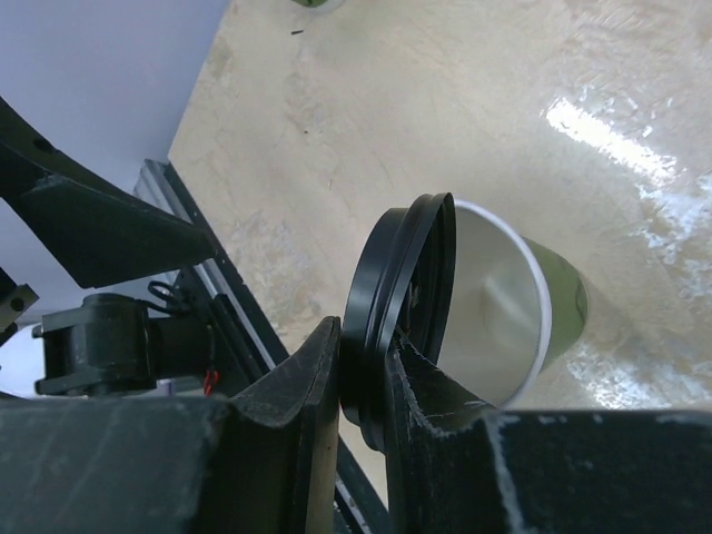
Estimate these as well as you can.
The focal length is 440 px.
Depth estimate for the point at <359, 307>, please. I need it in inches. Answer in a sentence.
From where the picture was taken, the point at <359, 307> is about 4.8 in away.
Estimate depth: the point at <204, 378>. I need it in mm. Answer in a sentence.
In this image, the depth of the point at <204, 378> is roughly 461 mm.
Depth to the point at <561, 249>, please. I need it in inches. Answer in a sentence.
The point at <561, 249> lies at roughly 9.8 in from the camera.
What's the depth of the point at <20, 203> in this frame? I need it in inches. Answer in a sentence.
The camera is separated from the point at <20, 203> by 7.0 in.
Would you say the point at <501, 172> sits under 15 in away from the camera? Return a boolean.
True
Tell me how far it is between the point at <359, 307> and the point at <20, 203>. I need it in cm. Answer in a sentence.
Measured point to point, the point at <359, 307> and the point at <20, 203> are 15.6 cm apart.
